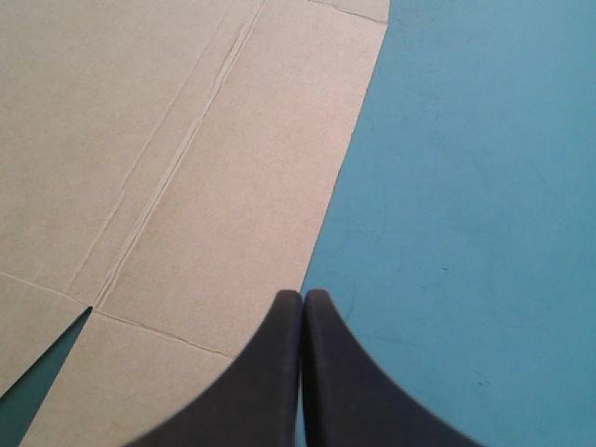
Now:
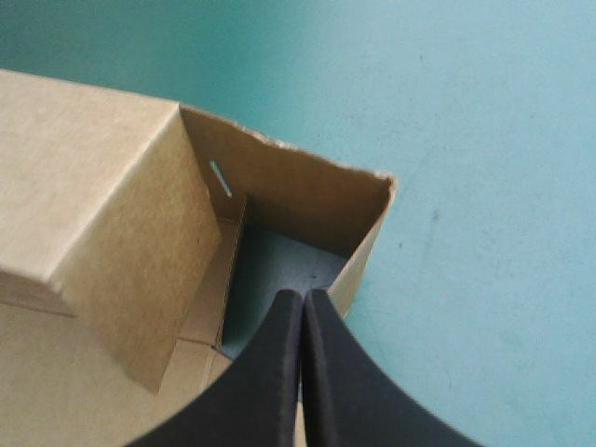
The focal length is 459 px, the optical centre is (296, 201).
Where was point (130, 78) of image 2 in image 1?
out of view
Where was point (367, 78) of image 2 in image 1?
out of view
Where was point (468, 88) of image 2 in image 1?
out of view
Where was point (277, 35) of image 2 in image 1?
out of view
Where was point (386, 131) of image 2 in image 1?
out of view
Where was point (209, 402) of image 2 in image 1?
on the gripper
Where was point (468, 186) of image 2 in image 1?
out of view
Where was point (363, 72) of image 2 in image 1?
out of view
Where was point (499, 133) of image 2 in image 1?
out of view
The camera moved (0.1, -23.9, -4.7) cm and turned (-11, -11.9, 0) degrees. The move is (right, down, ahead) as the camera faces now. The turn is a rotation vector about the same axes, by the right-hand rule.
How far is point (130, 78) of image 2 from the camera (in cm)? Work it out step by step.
Same point in image 1: out of view, so can't triangulate
Estimated depth: about 42.7 cm
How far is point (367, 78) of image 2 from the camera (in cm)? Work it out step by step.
Same point in image 1: out of view, so can't triangulate
Estimated depth: about 40.9 cm
